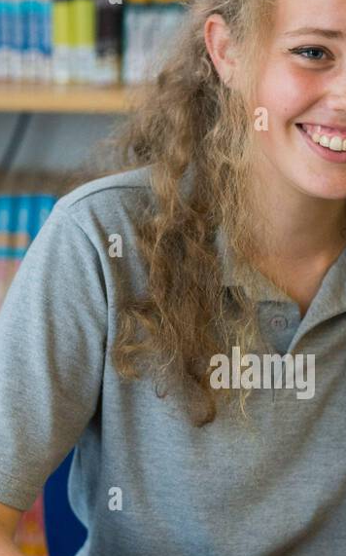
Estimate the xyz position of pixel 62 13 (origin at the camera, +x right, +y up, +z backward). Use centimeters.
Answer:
(-18, 44, -247)

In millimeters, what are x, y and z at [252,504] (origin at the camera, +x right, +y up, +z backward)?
(79, -228, -1423)

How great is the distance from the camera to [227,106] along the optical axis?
1486 mm

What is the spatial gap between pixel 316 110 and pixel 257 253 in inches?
6.6

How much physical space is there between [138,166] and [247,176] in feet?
0.55

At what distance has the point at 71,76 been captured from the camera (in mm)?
2495

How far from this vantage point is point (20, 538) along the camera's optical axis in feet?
8.68

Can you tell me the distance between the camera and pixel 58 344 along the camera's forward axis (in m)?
1.38

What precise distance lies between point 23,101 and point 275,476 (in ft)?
3.79

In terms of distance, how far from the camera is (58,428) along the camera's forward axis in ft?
4.53

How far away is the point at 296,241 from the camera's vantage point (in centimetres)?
149

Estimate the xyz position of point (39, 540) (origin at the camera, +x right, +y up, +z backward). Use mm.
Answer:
(-250, -488, -2642)

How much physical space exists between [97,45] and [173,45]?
0.91m

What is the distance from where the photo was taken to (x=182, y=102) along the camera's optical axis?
5.03 ft

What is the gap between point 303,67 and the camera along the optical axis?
1.39 metres

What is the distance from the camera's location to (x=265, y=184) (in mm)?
1468

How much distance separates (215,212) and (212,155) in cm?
6

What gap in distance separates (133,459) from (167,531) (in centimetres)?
8
